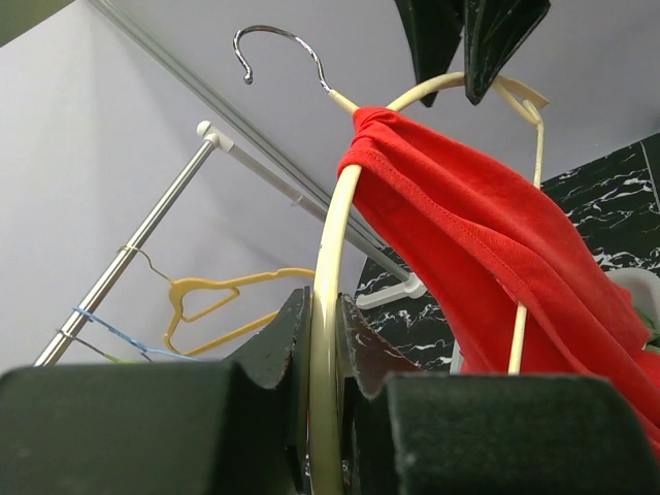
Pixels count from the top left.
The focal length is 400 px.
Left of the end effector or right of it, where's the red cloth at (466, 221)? right
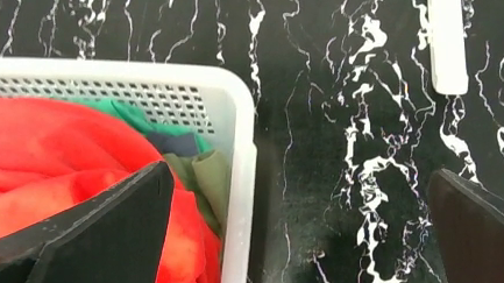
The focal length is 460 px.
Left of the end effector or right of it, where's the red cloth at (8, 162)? left
